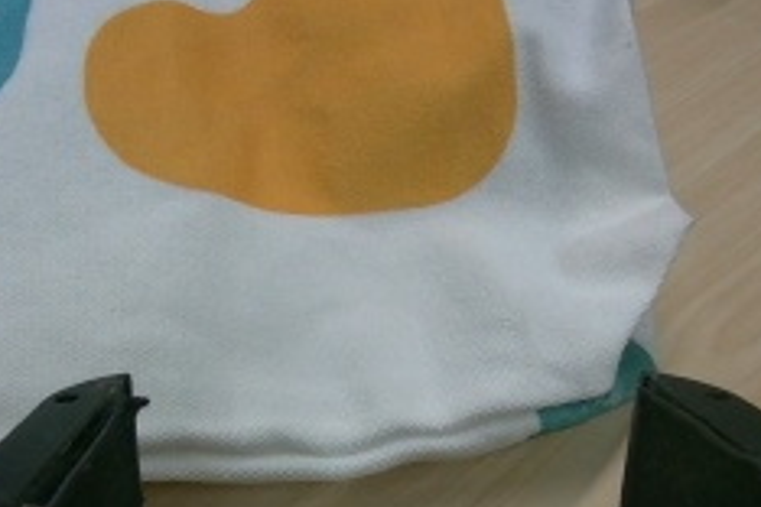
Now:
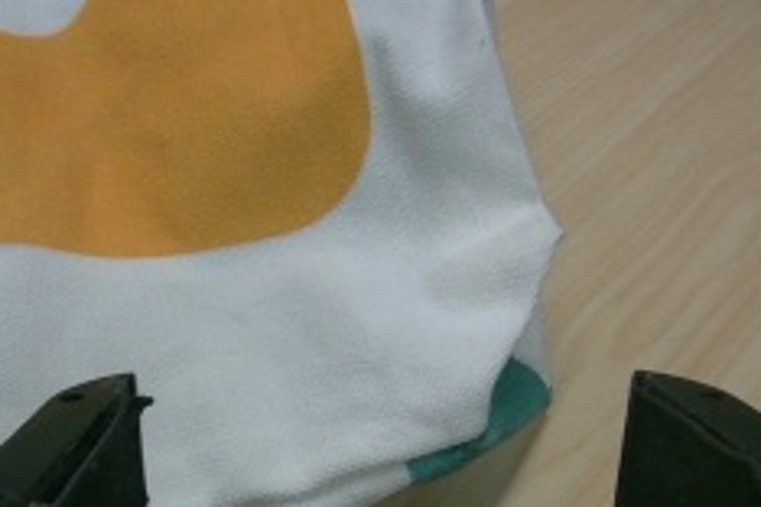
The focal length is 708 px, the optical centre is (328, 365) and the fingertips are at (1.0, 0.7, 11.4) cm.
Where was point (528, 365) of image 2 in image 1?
[641, 345]
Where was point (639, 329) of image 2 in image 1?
[741, 328]
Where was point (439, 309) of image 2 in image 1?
[573, 279]
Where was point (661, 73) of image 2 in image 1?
out of view
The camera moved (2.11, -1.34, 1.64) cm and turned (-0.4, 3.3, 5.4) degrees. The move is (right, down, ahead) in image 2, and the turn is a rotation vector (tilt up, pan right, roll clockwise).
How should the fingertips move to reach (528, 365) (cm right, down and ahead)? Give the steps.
Same point in image 1: (641, 345)
Lens distortion: small
Without the rotation = (641, 345) rotated by (0.4, -3.3, -5.4) degrees = (590, 314)
Parallax in x = 590 - 528 = 62 px
Pixels from centre = 590 - 328 = 262 px
Depth = (focal length * move right - pixels from centre * move ahead) / parallax = (708 * 2.11 - 262 * 1.64) / 62 = (1493.88 - 429.68) / 62 = 1064.2 / 62 = 17.2 cm
Right of the camera = (x - centre x) * depth / focal length = (528 - 328) * 17.2 / 708 = 4.9 cm
Down from the camera = (y - centre y) * depth / focal length = (365 - 365) * 17.2 / 708 = 0.0 cm
Offset = (right, down, depth) - fingertips = (4.9, 0.0, 17.2) - (1.0, 0.7, 11.4) = (3.9, -0.7, 5.8) cm
Between the fingers? no
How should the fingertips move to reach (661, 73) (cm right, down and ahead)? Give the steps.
Same point in image 1: out of view, so can't triangulate
Depth by eye: about 28.5 cm
Right of the camera: about 13.5 cm
Down from the camera: about -11.9 cm
Offset = (right, down, depth) - fingertips = (13.5, -11.9, 28.5) - (1.0, 0.7, 11.4) = (12.5, -12.6, 17.1) cm
Between the fingers? no
